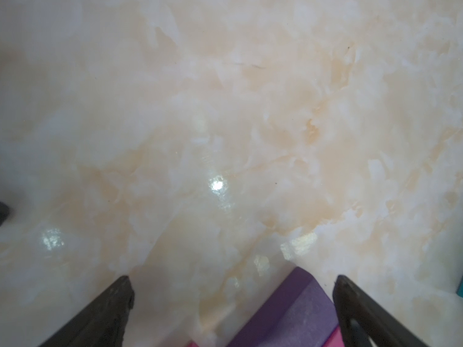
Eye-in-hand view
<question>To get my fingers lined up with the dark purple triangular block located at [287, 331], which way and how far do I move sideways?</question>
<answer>2.6 centimeters to the right.</answer>
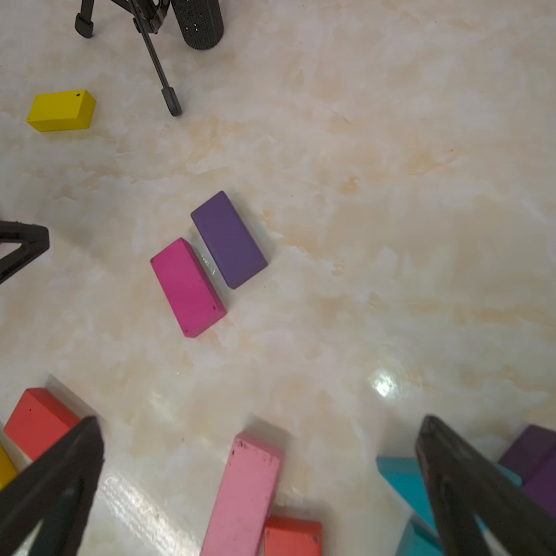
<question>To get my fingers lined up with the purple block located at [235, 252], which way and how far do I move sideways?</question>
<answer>1.7 centimeters to the left.</answer>
